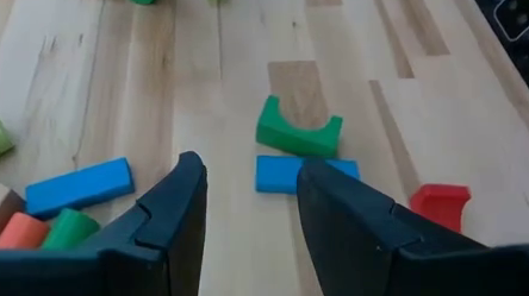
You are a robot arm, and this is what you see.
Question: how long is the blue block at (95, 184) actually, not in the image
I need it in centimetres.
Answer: 7.7 cm.

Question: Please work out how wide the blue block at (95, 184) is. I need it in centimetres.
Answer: 2.6 cm.

